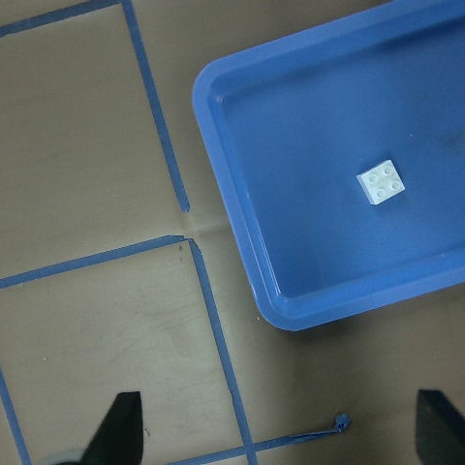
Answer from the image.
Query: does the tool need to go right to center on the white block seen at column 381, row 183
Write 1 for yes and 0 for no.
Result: 1
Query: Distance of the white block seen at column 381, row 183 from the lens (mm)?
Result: 430
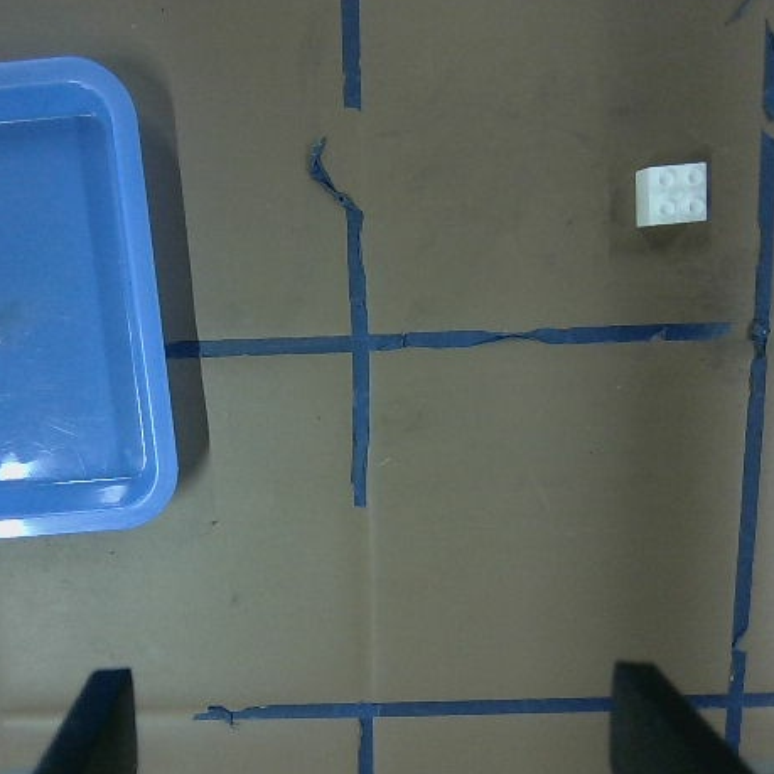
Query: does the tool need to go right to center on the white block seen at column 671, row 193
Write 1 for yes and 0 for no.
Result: 1
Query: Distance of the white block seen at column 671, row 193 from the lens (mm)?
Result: 432
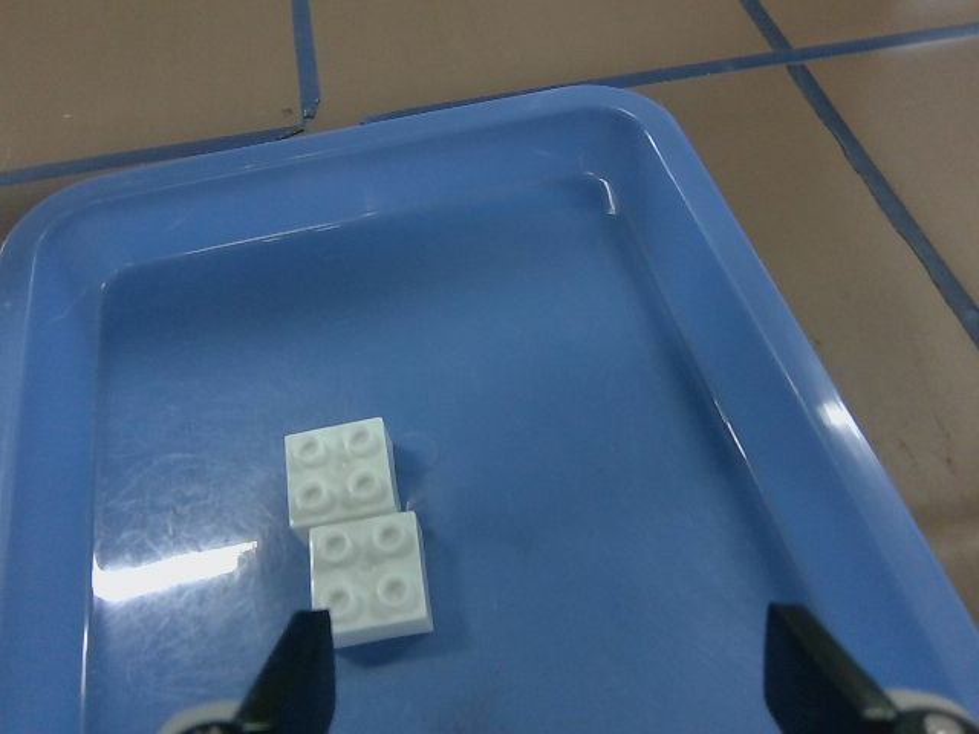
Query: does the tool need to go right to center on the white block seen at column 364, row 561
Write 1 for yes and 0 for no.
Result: 0
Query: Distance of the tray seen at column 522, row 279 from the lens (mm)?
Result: 285
